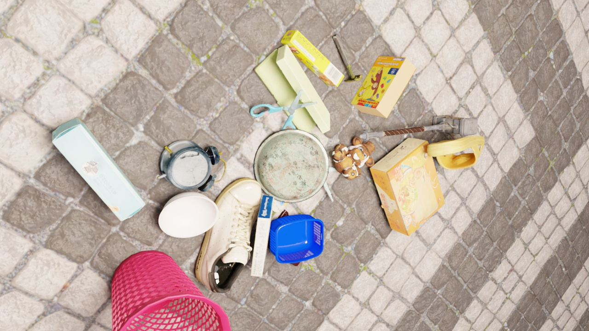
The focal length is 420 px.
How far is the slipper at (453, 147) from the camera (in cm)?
103.0
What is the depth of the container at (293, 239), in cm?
92.1
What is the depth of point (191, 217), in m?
0.782
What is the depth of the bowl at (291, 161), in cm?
86.3
